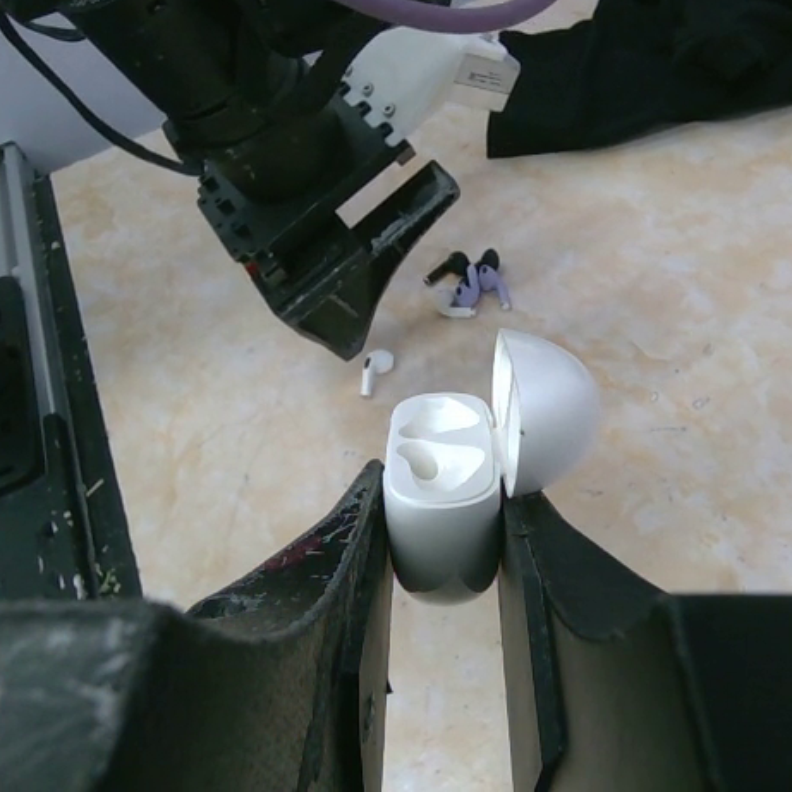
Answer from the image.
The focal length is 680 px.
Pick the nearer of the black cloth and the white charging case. the white charging case
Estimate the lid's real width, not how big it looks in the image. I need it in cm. roughly 2.0 cm
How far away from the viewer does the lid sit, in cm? roughly 11.7 cm
